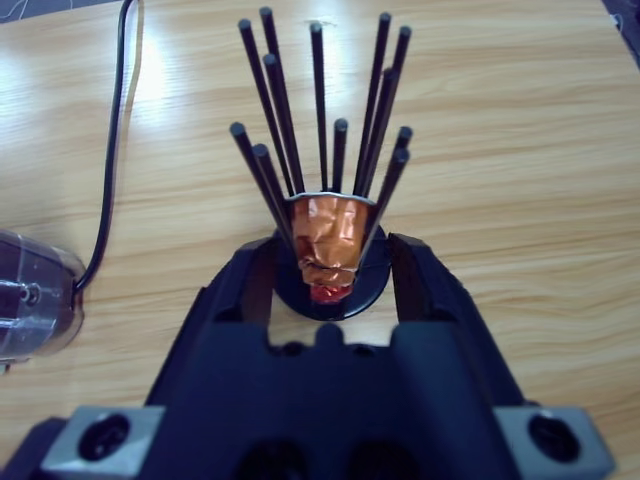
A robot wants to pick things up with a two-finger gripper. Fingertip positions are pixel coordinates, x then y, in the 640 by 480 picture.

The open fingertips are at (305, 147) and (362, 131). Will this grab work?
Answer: No

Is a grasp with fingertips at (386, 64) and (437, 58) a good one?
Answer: No

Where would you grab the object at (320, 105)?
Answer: [[292, 107], [348, 94]]

